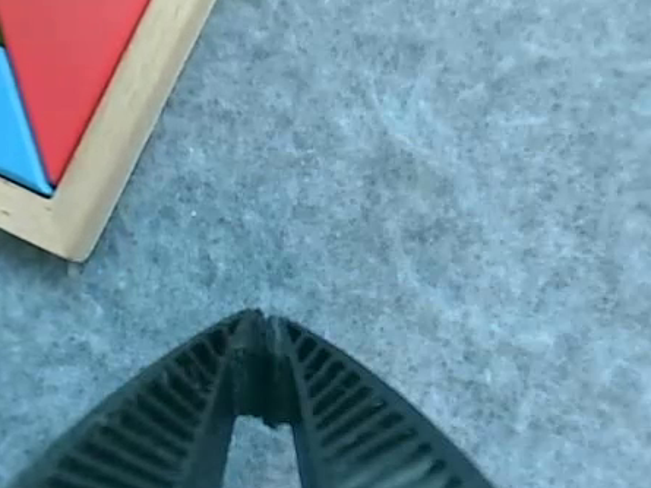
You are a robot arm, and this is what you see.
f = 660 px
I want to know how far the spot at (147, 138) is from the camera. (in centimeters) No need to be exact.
It's about 14 cm away.
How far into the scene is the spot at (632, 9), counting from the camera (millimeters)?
140 mm, roughly.
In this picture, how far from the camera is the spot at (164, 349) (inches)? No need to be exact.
Around 5 in.
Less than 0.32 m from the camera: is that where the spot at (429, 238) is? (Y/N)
Y
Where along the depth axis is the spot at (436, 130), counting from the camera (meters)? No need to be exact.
That's 0.14 m.
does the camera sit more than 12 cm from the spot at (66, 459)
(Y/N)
N
